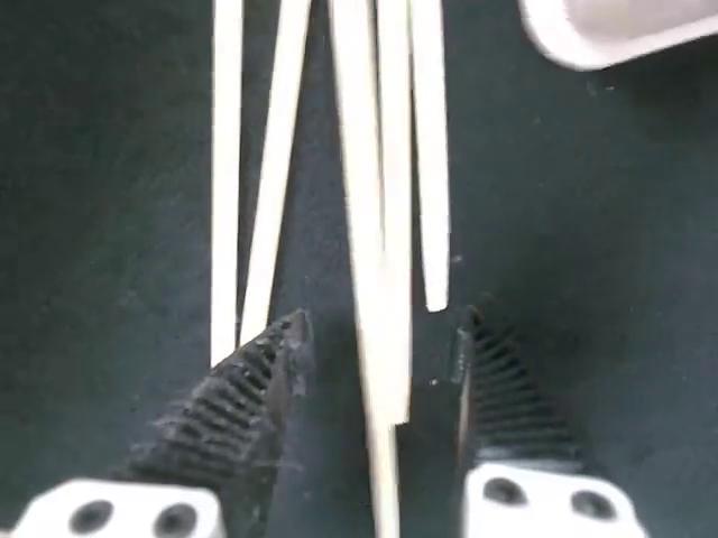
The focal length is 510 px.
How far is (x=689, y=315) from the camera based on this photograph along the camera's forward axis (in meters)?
0.156

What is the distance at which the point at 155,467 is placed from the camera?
0.267ft

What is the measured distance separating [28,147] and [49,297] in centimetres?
3.7

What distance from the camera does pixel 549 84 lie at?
0.137 m

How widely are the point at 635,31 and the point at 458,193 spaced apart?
0.180 feet

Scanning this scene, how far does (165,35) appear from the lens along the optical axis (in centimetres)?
12.2

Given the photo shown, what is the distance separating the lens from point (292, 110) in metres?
0.128

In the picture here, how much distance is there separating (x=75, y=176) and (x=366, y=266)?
3.00 inches

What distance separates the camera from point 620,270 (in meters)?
0.150

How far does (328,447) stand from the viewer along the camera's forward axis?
149 mm

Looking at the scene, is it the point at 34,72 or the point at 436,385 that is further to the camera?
the point at 436,385

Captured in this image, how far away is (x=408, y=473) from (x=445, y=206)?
0.266 ft

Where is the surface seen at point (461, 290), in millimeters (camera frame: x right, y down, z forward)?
(31, 8, 145)

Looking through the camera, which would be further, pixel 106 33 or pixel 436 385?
pixel 436 385

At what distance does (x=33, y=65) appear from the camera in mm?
120

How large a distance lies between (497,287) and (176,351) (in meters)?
0.091

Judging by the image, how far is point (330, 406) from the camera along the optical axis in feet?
0.481

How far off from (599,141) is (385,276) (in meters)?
0.070

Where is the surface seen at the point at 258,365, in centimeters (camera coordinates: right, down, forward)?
(-1.9, 2.2, 10.6)

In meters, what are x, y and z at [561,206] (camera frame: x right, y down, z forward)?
(0.059, -0.016, 0.144)
